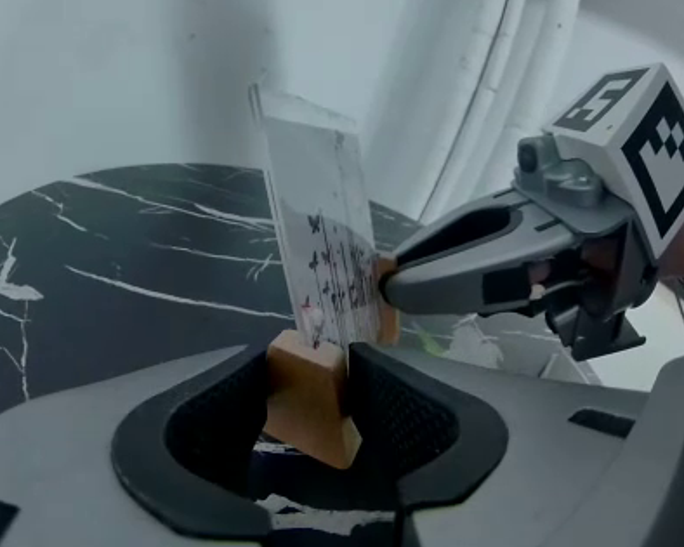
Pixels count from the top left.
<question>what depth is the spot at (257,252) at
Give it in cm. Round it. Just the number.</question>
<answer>28</answer>
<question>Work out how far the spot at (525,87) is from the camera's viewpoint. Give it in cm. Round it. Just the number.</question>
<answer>50</answer>
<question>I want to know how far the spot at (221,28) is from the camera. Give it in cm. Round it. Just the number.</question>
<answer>28</answer>
